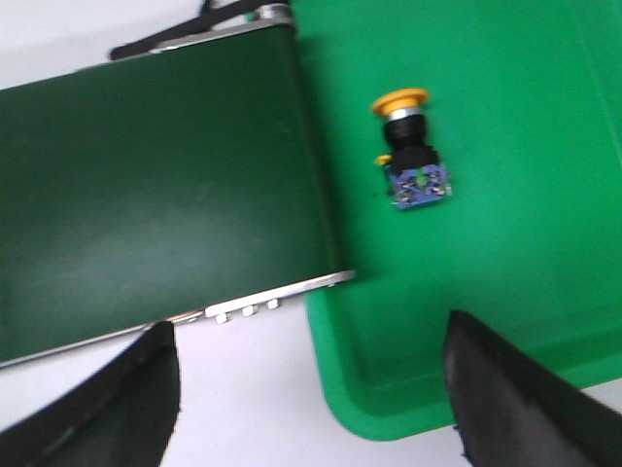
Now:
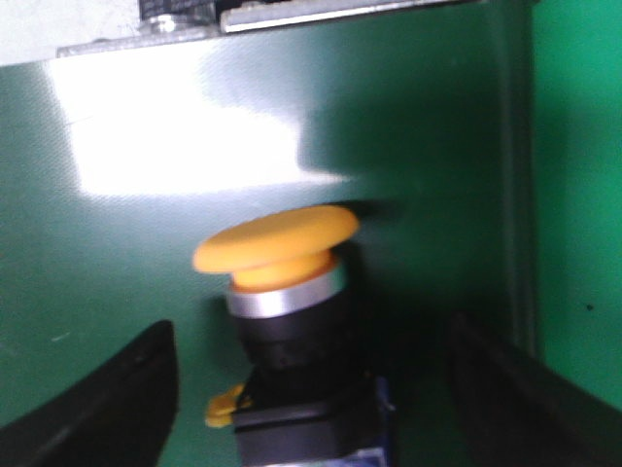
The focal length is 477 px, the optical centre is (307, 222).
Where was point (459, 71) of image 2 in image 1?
[259, 53]
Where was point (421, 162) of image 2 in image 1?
[250, 92]
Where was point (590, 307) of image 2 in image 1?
[376, 194]
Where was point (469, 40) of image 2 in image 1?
[260, 41]
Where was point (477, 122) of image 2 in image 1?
[271, 72]
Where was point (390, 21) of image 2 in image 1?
[225, 37]
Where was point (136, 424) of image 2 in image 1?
on the gripper
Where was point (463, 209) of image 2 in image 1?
[272, 109]
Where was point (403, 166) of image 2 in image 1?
[242, 95]
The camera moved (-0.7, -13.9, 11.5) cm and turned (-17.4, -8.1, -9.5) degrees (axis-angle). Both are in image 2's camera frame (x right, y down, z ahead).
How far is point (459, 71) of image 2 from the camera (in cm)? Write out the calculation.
Match in image 1: (259, 53)
Lens distortion: small
With the camera's turn undone = (259, 53) rotated by (17.4, 8.1, 9.5) degrees = (372, -137)
Disparity in y = -137 - 71 = -208 px
Pixels from centre = -137 - 222 = -359 px
Depth = (focal length · move down - pixels from centre · move ahead) / disparity = (477 · (-13.9) - (-359) · 11.5) / (-208) = (-6630.3 - (-4128.5)) / (-208) = -2501.8 / (-208) = 12.0 cm
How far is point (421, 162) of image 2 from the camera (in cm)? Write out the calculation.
Match in image 1: (250, 92)
Lens distortion: small
With the camera's turn undone = (250, 92) rotated by (17.4, 8.1, 9.5) degrees = (353, -85)
Disparity in y = -85 - 162 = -247 px
Pixels from centre = -85 - 222 = -307 px
Depth = (focal length · move down - pixels from centre · move ahead) / disparity = (477 · (-13.9) - (-307) · 11.5) / (-247) = (-6630.3 - (-3530.5)) / (-247) = -3099.8 / (-247) = 12.5 cm
